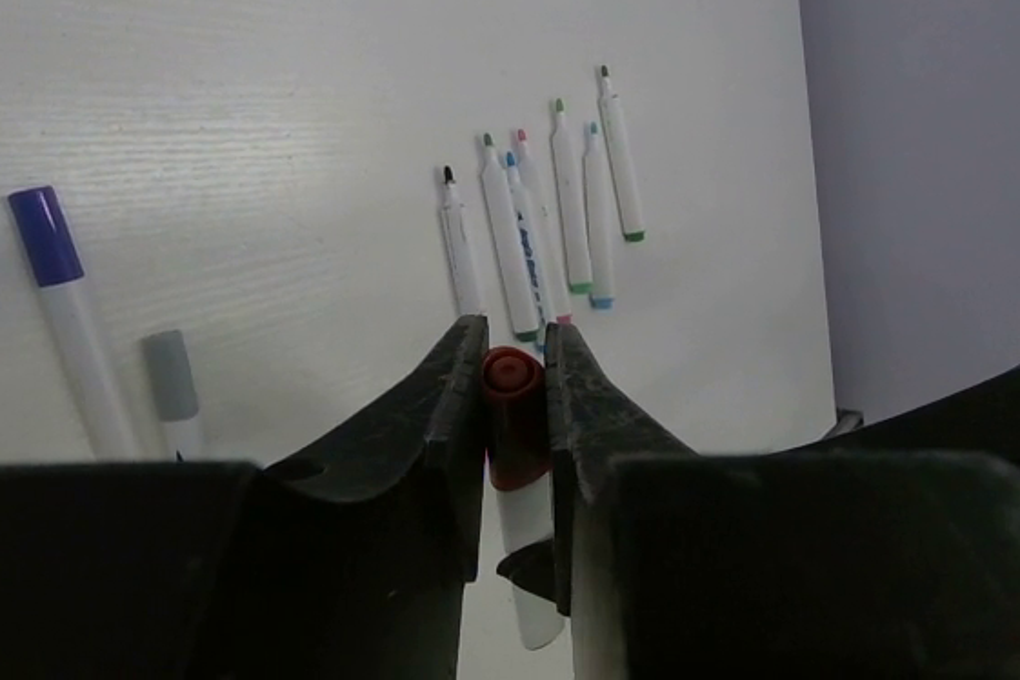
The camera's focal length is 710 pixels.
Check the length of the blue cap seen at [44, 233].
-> 30 millimetres
